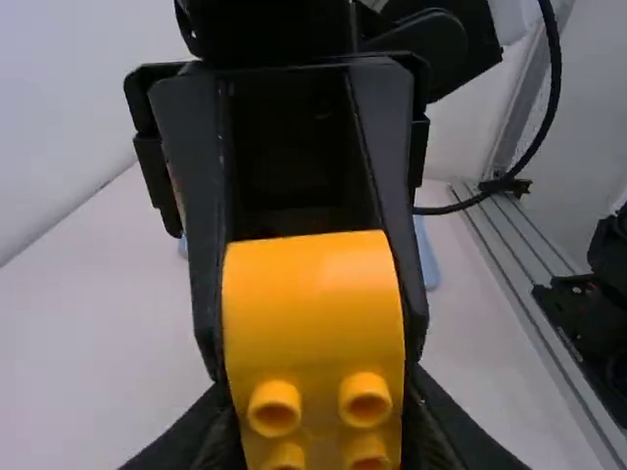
Distance of the spot at pixel (295, 157) relative to the spot at pixel (29, 238)? Report lengths in inches.
22.7 inches.
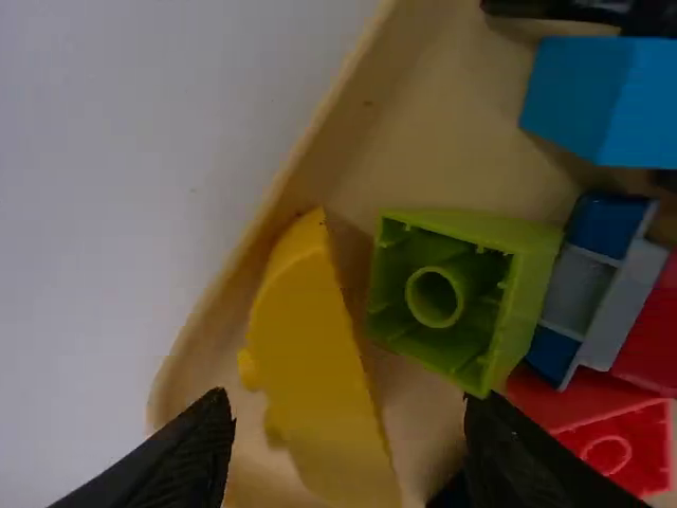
Distance of the spot at pixel (633, 93) relative to the spot at pixel (221, 461)? Report lengths in inches.
4.0 inches.
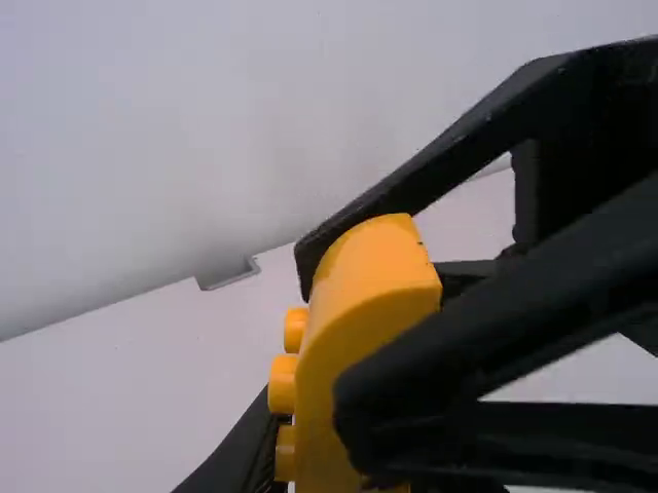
Distance of the spot at pixel (313, 330) relative to the spot at pixel (327, 158)? Report lengths in inches.
16.8 inches.
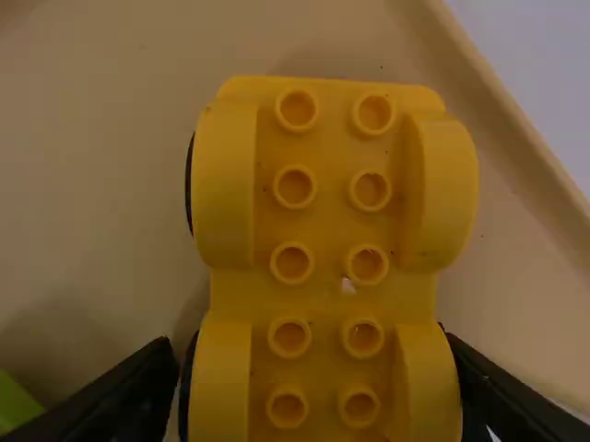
Distance of the spot at pixel (353, 389) relative to the spot at pixel (155, 310)? Report lengths in inches.
2.3 inches.
